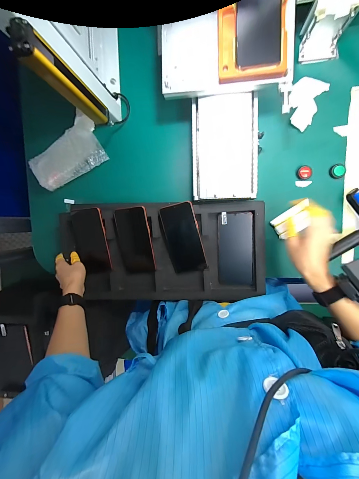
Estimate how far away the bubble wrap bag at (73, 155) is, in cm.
56.8
